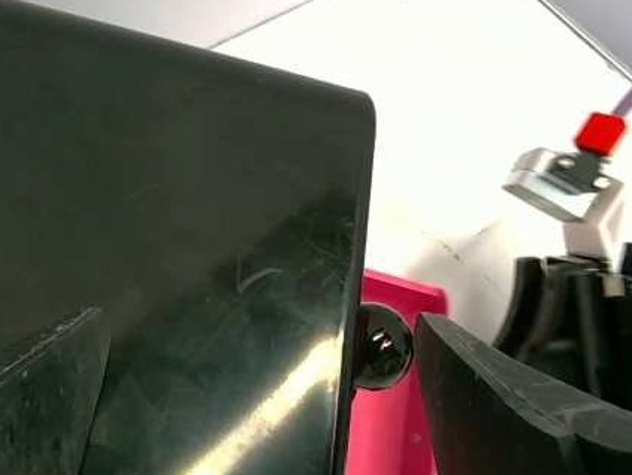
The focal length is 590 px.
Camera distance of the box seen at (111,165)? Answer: Around 17.3 centimetres.
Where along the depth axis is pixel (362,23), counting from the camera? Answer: Around 49.4 centimetres.
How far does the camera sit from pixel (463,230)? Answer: Around 42.7 centimetres.
